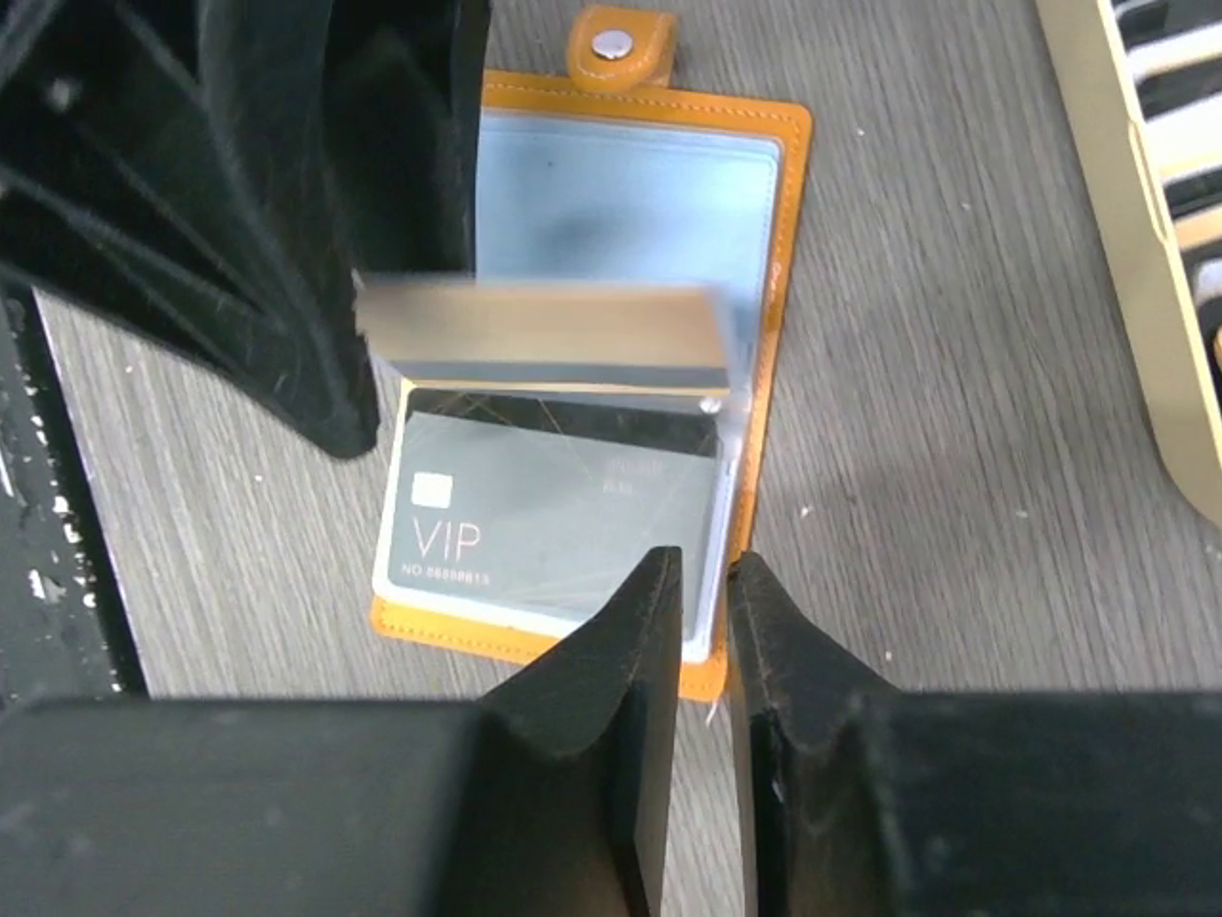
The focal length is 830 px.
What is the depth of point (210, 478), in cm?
24.7
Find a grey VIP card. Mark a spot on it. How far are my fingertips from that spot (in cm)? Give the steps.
Where the fingertips would meet: pixel (698, 569), depth: about 14.9 cm
Grey VIP card: pixel (548, 488), depth: about 21.6 cm
Ahead = object depth - fingertip depth = 21.6 - 14.9 = 6.7 cm
Right of the fingertips: about -4.1 cm
Down from the fingertips: about -1.3 cm
Distance = sqrt(ahead^2 + right^2 + down^2) = sqrt(6.7^2 + (-4.1)^2 + (-1.3)^2) = 8.0 cm
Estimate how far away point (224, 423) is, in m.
0.245
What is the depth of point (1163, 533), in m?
0.208
